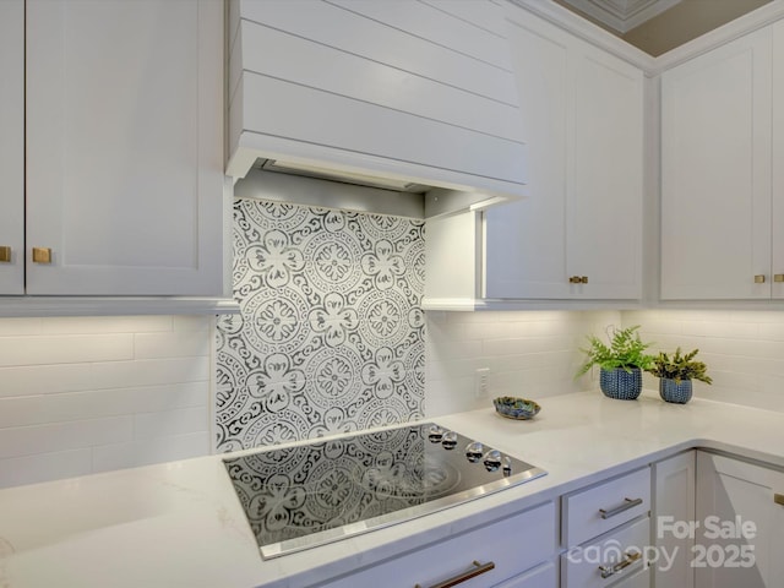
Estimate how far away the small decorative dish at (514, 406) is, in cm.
168.5
